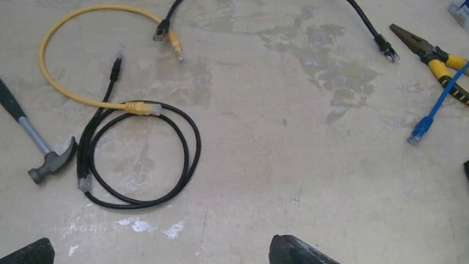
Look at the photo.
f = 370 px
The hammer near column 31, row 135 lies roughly 33.0 cm from the fingertips.
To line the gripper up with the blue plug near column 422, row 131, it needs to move 29.4 cm right.
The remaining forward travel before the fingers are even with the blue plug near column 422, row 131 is 25.7 cm.
